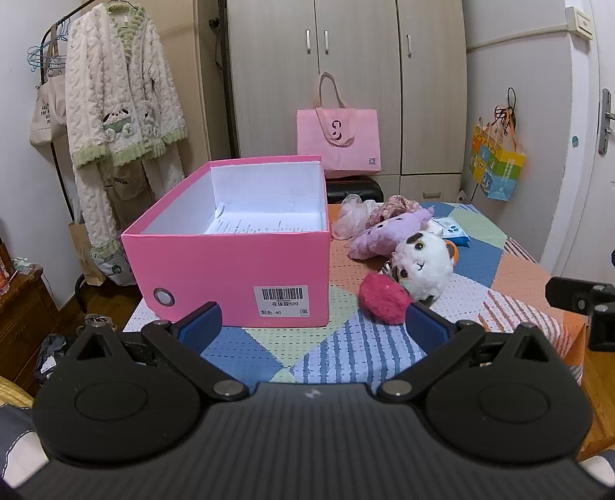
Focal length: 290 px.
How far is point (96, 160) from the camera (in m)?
0.717
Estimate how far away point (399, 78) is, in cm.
102.8
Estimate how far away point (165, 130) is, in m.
0.995
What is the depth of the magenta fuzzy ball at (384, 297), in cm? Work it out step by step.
Actual size ≈ 3.9 cm
Edge pixels: (372, 315), (396, 282)
Apparent size = √((396 - 372)² + (315 - 282)²) = 41 px
Depth = focal length × actual size / apparent size = 290 × 3.9 / 41 = 27.6 cm
